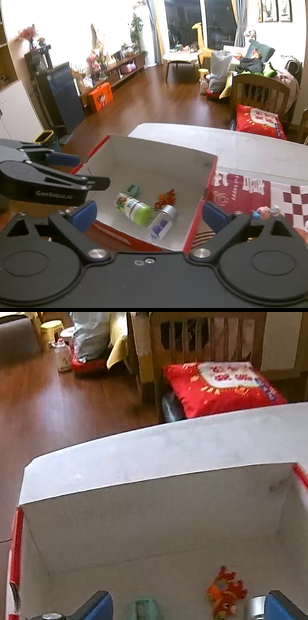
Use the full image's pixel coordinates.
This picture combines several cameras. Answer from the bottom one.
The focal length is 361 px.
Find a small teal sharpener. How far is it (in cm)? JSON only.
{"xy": [144, 613], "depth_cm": 33.0}
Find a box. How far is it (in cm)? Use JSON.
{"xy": [155, 524], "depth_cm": 36.2}
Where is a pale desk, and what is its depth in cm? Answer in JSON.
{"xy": [241, 437], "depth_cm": 55.9}
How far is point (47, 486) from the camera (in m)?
0.481
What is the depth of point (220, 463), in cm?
51.4
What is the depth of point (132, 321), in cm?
164.4
